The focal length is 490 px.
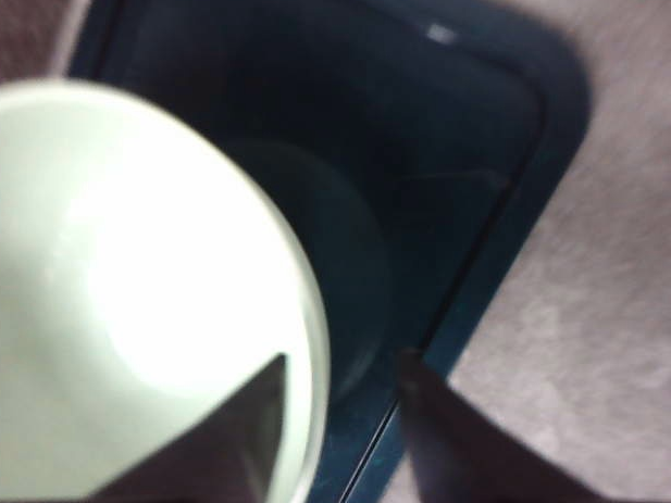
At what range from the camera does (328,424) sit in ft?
0.549

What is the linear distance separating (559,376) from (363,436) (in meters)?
0.065

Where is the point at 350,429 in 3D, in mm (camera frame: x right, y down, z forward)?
(5, 60, 165)

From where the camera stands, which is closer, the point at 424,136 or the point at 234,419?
the point at 234,419

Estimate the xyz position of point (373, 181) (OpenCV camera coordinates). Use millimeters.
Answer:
(12, -22, 155)

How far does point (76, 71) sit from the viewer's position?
174 mm

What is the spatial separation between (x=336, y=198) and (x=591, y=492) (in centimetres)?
10.9

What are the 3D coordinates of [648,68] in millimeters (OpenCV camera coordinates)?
(88, -51, 137)

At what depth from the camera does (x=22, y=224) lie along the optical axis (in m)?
0.150

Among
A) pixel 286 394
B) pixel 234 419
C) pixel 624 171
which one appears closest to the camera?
pixel 234 419

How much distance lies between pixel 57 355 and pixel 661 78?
0.207 m

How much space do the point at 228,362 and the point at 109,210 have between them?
0.203 ft

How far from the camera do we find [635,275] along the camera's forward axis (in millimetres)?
144

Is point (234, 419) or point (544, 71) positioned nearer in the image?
point (234, 419)

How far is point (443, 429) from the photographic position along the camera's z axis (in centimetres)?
8.5

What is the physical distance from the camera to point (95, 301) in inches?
6.73

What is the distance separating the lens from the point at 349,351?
16.3cm

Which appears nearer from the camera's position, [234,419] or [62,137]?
[234,419]

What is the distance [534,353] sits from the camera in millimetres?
153

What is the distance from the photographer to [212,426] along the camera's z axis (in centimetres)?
8.8

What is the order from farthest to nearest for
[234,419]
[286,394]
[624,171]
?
[624,171] > [286,394] > [234,419]

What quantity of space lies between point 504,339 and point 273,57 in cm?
11.6

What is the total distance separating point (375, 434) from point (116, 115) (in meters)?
0.122
